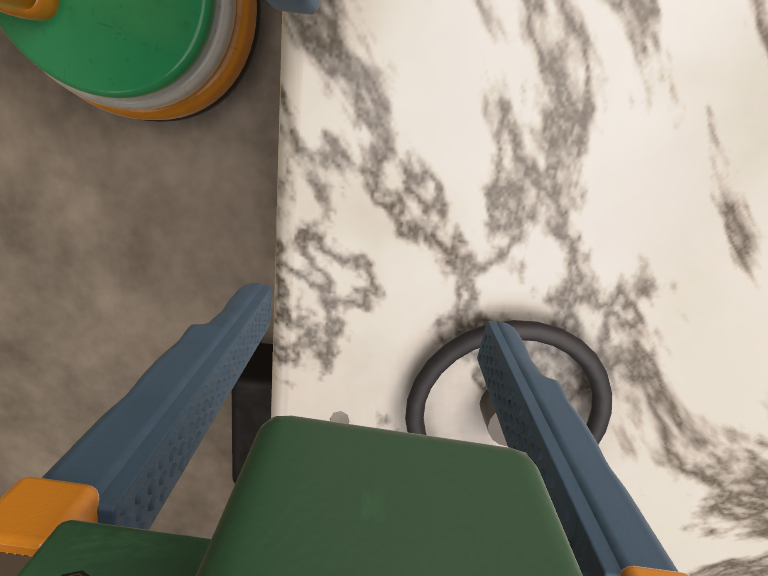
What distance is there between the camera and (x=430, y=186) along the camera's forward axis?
20.3 cm

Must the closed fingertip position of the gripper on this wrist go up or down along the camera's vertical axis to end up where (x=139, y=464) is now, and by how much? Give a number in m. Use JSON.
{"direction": "down", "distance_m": 0.018}

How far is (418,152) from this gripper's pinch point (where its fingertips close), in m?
0.08

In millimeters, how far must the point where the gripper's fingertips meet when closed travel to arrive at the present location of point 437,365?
64

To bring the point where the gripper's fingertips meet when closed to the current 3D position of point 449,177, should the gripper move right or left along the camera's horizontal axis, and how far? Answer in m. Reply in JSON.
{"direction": "right", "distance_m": 0.032}

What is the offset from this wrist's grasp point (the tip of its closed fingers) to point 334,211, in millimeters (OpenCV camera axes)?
(-21, -49, 39)

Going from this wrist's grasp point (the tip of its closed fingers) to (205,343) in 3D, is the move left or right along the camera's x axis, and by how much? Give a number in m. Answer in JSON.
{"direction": "left", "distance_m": 0.045}

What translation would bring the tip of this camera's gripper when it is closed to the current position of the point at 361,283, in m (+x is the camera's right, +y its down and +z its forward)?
(-0.009, -0.016, 0.052)

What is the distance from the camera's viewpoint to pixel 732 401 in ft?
0.81

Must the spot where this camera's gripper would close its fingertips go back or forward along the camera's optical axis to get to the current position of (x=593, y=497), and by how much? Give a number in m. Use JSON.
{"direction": "back", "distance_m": 0.080}

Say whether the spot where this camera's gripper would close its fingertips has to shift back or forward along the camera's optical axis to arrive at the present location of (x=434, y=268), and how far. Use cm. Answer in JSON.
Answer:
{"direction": "forward", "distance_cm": 4.9}

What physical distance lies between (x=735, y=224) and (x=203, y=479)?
53.70 inches

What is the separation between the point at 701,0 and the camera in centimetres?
17.9

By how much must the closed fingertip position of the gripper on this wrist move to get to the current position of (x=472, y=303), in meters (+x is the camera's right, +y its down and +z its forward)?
(0.047, -0.005, 0.056)

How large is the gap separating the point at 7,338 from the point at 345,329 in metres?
1.25

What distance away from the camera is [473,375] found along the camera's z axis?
0.786ft

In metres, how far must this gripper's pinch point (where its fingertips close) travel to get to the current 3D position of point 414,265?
0.06

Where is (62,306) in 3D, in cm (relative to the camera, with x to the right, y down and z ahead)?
(-76.8, 4.4, 105.4)

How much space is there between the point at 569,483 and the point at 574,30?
0.18 m

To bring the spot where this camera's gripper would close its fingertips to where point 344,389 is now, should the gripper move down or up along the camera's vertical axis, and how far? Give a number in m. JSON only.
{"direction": "down", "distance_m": 0.042}
